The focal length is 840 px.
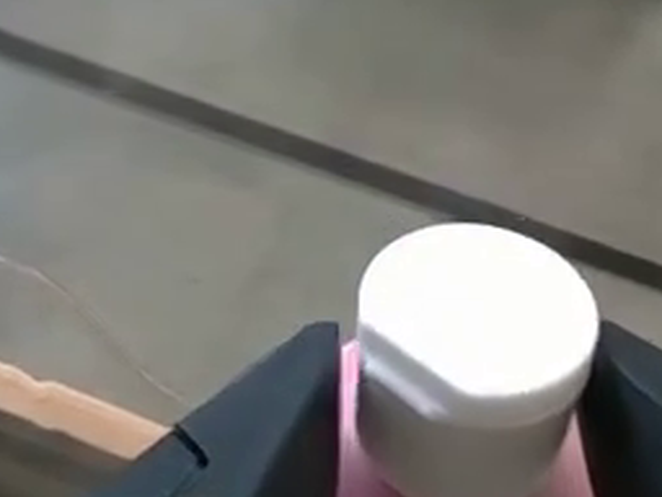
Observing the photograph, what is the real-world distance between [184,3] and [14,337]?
0.97 meters

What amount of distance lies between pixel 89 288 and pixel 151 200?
0.721ft

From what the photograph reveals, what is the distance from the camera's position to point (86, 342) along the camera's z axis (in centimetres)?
130.4

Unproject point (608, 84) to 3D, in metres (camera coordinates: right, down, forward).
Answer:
(0.683, -0.403, 2.003)

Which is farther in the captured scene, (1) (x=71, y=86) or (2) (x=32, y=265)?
(1) (x=71, y=86)

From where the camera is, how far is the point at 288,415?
0.08 meters

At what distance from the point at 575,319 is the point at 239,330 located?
4.212ft

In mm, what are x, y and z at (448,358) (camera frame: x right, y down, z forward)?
(13, 12, 90)

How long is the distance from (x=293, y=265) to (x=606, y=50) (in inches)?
44.72

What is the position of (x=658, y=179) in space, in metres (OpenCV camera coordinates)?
(0.715, -0.150, 1.782)

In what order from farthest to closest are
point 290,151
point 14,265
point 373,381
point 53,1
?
point 53,1 → point 290,151 → point 14,265 → point 373,381

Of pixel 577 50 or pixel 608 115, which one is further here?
pixel 577 50

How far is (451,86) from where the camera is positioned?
189.6cm

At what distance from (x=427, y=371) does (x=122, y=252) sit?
1.39m

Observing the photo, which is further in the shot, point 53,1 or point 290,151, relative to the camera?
point 53,1

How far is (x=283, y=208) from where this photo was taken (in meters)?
1.55

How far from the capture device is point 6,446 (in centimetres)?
24.0

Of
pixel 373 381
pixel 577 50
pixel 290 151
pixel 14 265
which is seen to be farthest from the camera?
pixel 577 50

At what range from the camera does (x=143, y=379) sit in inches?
50.25

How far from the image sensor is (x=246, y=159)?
163.3 cm

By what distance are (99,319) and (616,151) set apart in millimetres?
1153

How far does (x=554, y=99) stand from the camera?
192.6 centimetres

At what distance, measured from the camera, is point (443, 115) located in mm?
1817
